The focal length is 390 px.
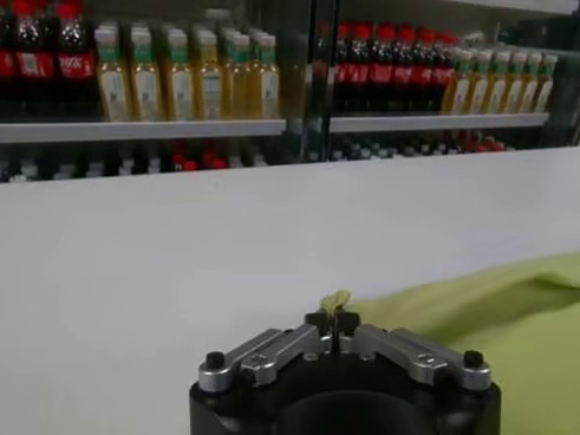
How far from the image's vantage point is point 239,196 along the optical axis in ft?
1.433

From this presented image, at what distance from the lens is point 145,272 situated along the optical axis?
0.308 m

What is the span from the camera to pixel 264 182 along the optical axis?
0.474 m

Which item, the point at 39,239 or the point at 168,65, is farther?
the point at 168,65

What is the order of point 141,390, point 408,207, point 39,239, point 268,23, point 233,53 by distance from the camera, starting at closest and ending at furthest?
point 141,390
point 39,239
point 408,207
point 233,53
point 268,23

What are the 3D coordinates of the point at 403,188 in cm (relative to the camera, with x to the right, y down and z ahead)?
(14.5, -3.7, 49.1)

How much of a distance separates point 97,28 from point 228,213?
709 millimetres

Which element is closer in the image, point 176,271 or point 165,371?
point 165,371

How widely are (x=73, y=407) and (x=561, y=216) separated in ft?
1.684

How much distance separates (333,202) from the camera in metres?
0.442

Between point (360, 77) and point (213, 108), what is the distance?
1.349 ft

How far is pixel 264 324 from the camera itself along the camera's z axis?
266 mm

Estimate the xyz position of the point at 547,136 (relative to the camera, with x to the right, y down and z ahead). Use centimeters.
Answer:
(93.4, -29.3, 136.6)

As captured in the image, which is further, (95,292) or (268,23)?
(268,23)

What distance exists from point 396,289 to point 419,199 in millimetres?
189

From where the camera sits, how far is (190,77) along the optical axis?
925mm

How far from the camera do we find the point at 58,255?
0.321 meters

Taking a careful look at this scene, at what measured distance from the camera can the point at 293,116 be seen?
98.6 cm

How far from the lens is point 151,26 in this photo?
3.199 ft

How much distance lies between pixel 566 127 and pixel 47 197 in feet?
4.988

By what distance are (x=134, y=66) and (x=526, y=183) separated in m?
0.820

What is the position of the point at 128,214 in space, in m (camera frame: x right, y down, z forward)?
(-0.158, -0.003, 0.387)

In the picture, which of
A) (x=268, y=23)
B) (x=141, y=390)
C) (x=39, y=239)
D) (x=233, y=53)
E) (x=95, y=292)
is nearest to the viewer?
(x=141, y=390)
